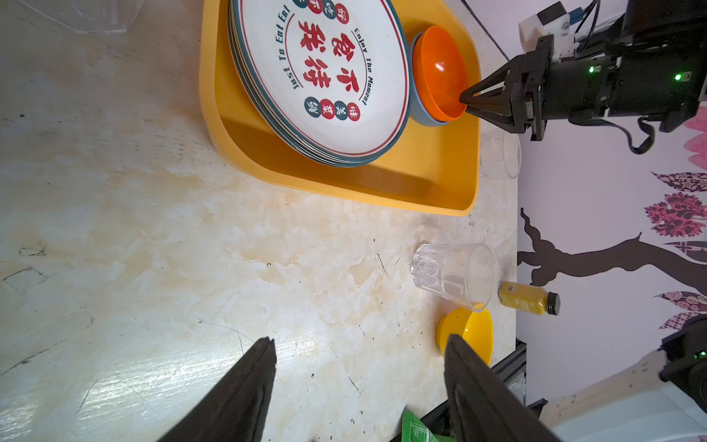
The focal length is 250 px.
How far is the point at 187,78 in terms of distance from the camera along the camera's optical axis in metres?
0.196

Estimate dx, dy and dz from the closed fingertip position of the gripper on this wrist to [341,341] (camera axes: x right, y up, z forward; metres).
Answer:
(-0.016, -0.093, 0.195)

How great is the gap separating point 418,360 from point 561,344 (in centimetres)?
51.1

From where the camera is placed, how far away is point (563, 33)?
29.2cm

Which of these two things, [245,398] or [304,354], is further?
[304,354]

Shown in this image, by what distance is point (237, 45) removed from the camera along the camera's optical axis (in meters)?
0.183

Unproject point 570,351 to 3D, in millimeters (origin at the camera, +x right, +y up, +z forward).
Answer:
(538, -333, 619)

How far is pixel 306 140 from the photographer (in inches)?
8.29

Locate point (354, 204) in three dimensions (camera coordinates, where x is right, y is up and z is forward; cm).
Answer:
(-0.3, 0.7, 30.3)

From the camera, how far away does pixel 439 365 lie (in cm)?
41.8

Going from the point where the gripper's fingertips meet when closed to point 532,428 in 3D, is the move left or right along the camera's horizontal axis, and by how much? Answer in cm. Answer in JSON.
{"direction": "right", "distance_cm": 4.1}

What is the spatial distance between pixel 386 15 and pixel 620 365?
0.820 m

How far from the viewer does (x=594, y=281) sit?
59.6cm

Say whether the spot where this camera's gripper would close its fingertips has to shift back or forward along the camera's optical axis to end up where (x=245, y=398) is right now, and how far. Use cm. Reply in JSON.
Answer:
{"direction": "back", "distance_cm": 2.3}

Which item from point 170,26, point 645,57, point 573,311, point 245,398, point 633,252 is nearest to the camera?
point 245,398

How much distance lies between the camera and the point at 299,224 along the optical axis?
10.07 inches

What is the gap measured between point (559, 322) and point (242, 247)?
0.795 m

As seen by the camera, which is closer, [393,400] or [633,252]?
[393,400]

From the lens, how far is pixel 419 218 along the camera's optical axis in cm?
38.8

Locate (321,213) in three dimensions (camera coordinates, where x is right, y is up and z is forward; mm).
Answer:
(-39, -3, 273)

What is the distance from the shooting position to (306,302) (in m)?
0.260

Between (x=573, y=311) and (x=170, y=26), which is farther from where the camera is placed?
(x=573, y=311)

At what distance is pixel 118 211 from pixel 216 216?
0.060 meters

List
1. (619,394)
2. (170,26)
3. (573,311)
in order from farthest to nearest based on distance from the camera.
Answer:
(573,311) > (619,394) > (170,26)

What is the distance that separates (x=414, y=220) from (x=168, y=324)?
30.8 cm

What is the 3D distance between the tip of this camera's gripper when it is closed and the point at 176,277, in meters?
0.168

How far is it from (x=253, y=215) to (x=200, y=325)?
0.093 meters
